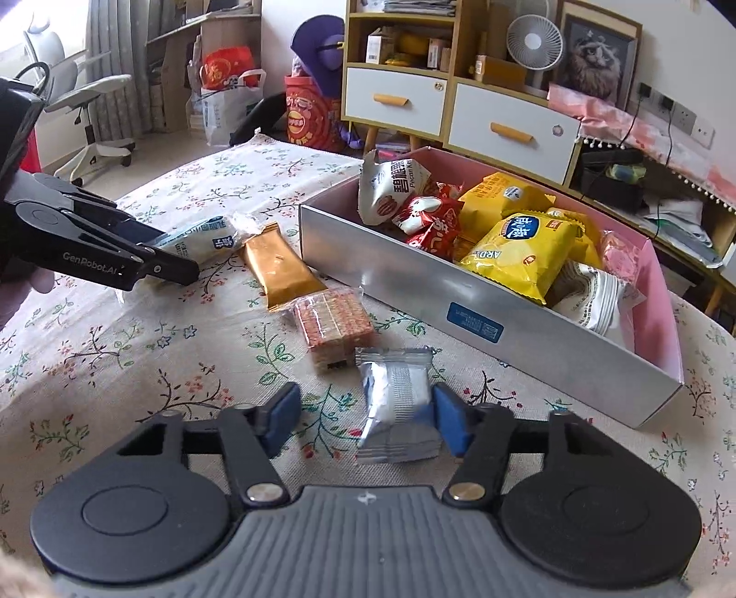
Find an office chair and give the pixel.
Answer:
(88, 97)

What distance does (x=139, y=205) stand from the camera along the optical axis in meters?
0.31

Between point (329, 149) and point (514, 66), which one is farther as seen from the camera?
point (329, 149)

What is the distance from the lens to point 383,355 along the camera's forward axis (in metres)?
0.15

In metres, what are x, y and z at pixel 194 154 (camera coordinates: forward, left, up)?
(1.374, 0.819, 0.759)

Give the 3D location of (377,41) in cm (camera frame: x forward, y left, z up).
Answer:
(83.6, -4.1, 86.2)

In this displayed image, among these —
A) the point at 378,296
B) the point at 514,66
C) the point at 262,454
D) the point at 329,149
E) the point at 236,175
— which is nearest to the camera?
the point at 262,454

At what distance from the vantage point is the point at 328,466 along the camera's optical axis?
0.443 ft

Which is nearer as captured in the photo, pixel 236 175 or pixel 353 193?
pixel 353 193

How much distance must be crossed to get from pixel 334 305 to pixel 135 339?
0.425 ft

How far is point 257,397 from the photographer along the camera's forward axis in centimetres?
16.1

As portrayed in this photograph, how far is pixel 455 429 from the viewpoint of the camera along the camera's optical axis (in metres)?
0.10

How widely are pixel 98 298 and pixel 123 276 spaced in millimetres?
89

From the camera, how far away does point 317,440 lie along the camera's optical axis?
5.66 inches

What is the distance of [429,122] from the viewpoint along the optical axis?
2.973ft

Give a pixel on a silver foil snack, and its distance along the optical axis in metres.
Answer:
(396, 405), 0.130 metres

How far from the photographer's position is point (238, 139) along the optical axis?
1324 mm

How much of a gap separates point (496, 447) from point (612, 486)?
0.03m

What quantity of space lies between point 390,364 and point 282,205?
0.22 m
